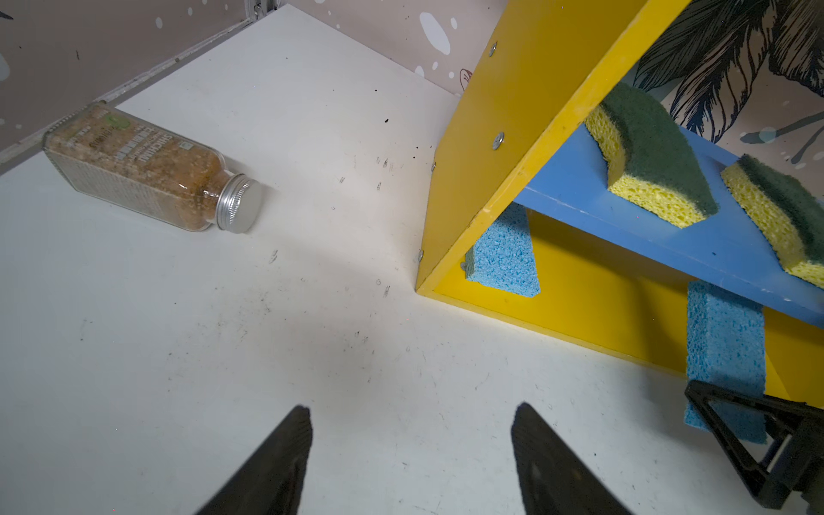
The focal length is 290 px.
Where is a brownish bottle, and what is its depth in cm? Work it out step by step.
Position in the image: (147, 170)
Endpoints: (136, 211), (169, 131)
Apparent span = sqrt((169 - 136)^2 + (211 - 131)^2) = 87 px
Physical span ≈ 5.9 cm
Depth = focal length * physical span / apparent span = 290 * 5.9 / 87 = 19.7 cm
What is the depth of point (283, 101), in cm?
33.6
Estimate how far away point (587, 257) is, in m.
0.359
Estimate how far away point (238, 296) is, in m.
0.218
